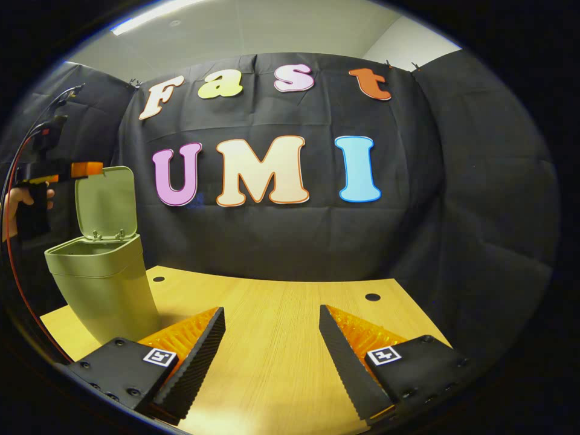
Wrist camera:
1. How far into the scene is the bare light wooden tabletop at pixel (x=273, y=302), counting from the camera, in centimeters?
56.1
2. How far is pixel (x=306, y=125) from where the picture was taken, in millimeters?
714
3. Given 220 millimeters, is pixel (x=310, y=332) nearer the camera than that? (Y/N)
N
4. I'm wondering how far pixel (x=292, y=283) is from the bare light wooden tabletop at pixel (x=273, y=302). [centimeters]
16.0
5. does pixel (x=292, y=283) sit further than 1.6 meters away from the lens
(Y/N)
N
